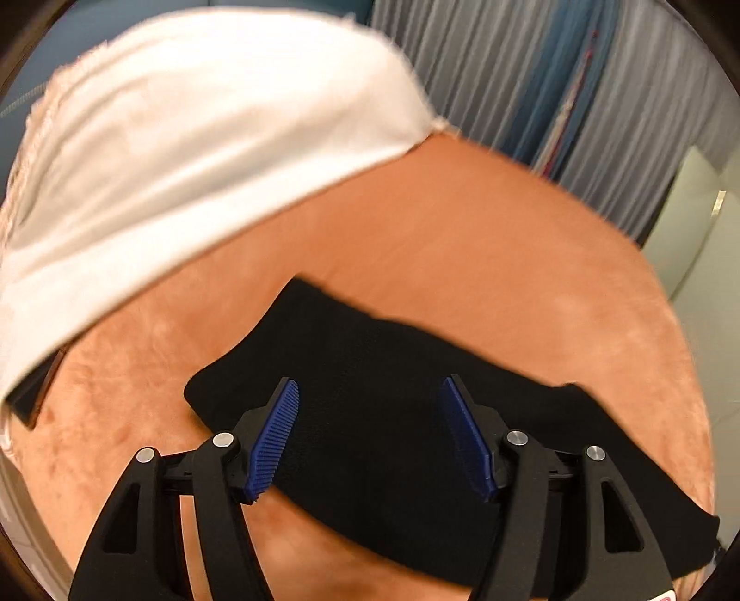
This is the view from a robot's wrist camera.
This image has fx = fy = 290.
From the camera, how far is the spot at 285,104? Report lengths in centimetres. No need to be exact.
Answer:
Roughly 40 cm from the viewpoint.
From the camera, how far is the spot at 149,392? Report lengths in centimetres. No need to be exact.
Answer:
Roughly 19 cm from the viewpoint.
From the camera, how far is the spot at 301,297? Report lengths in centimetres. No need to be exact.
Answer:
Roughly 28 cm from the viewpoint.
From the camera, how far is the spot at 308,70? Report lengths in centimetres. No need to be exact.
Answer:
Roughly 42 cm from the viewpoint.
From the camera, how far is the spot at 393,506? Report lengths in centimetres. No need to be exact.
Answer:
Roughly 17 cm from the viewpoint.
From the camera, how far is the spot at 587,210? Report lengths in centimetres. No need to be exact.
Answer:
Roughly 106 cm from the viewpoint.
